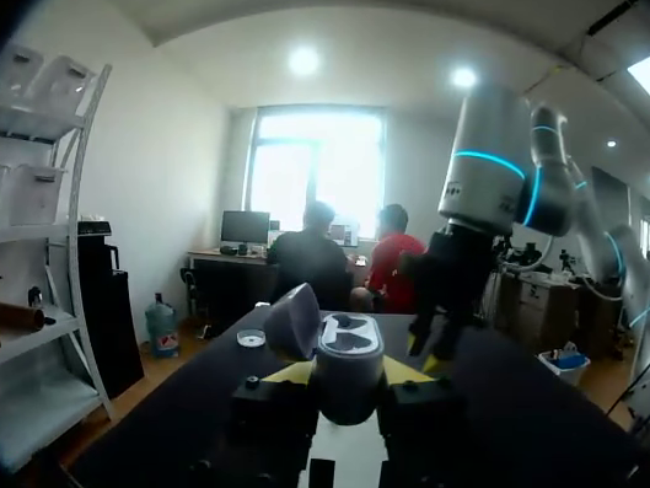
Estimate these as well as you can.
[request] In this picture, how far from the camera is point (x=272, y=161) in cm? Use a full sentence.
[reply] The estimated depth of point (x=272, y=161) from the camera is 301 centimeters.
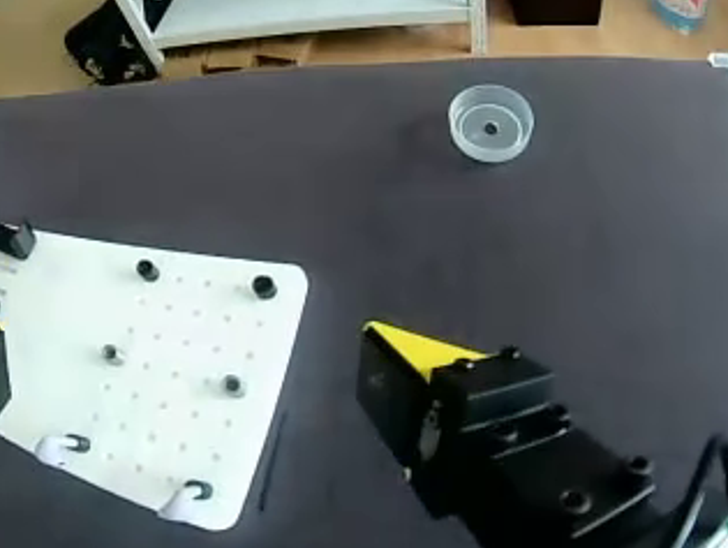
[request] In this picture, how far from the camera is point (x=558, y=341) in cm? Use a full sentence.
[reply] The estimated depth of point (x=558, y=341) from the camera is 26 centimeters.
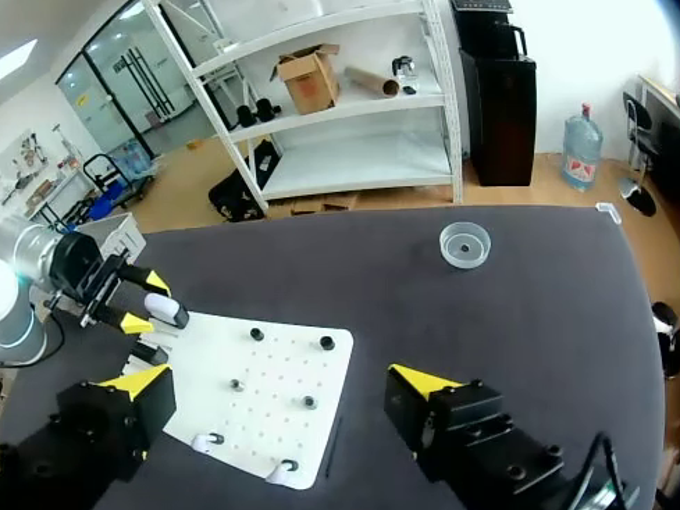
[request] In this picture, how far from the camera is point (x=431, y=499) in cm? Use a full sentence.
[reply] The estimated depth of point (x=431, y=499) from the camera is 16 centimeters.
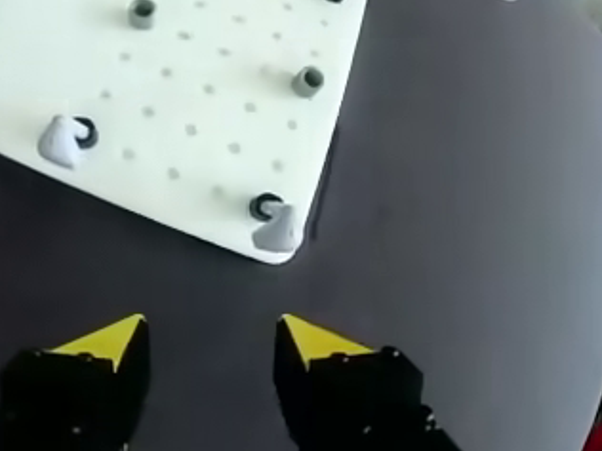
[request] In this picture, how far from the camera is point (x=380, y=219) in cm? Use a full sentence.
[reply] The estimated depth of point (x=380, y=219) from the camera is 20 centimeters.
